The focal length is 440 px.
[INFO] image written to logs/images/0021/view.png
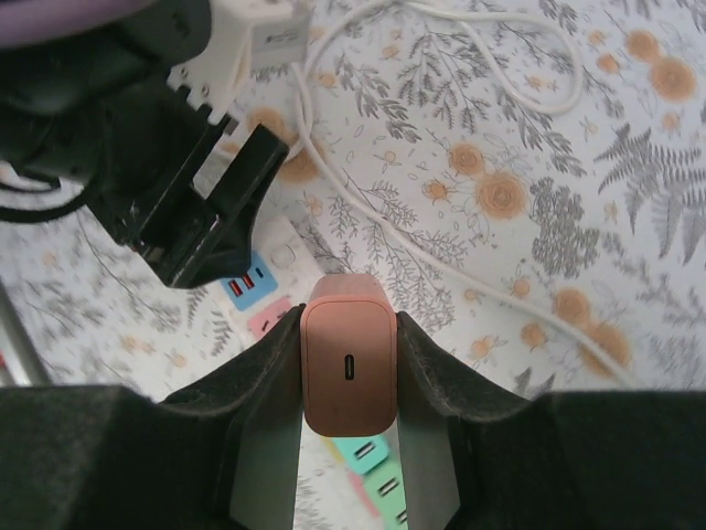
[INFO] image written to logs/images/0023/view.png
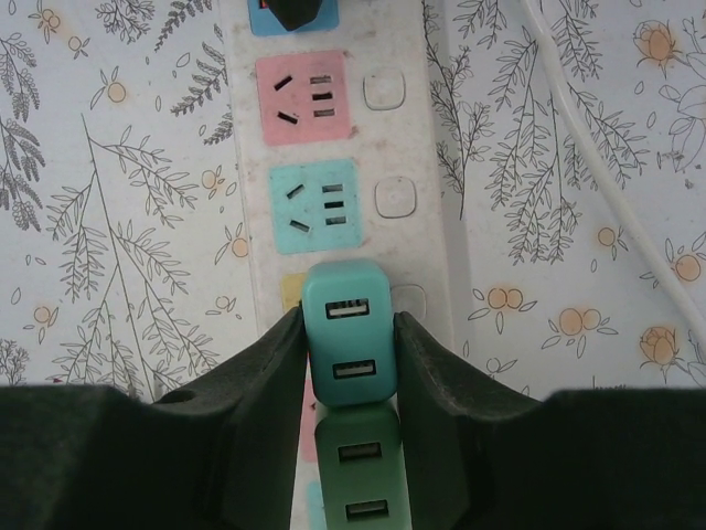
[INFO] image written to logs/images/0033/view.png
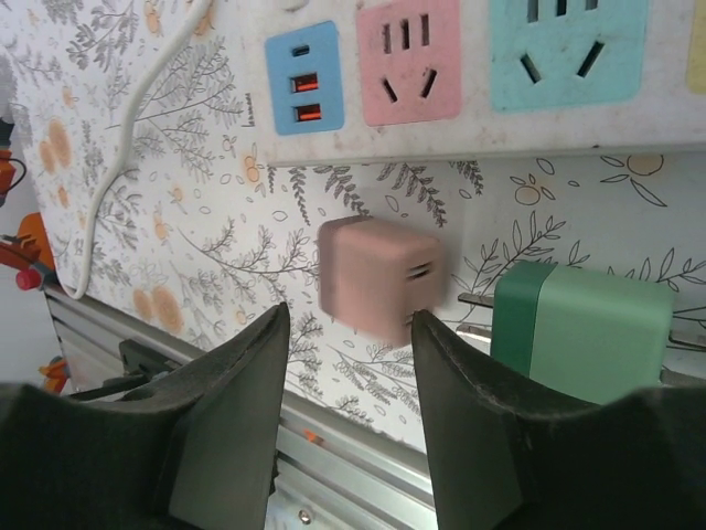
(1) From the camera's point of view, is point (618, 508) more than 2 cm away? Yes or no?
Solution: Yes.
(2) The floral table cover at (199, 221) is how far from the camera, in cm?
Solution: 27.2 cm.
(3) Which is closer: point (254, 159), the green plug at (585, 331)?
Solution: The green plug at (585, 331).
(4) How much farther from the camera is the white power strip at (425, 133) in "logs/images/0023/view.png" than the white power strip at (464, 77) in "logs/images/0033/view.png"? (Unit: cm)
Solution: 5.0 cm.
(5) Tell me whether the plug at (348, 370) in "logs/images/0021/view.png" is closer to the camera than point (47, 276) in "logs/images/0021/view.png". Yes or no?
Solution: Yes.
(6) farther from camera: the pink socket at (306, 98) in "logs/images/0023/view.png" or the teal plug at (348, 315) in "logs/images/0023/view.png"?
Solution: The pink socket.
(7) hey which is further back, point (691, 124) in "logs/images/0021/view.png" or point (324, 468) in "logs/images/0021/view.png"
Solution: Point (691, 124) in "logs/images/0021/view.png".
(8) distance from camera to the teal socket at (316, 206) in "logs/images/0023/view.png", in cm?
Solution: 16.8 cm.
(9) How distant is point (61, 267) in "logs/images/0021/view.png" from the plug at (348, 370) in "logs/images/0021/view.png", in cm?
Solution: 32.7 cm.
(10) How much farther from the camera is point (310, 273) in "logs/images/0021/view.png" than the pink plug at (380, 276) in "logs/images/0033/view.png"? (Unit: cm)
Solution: 16.2 cm.
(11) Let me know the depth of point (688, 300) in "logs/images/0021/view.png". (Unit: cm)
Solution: 34.7 cm.
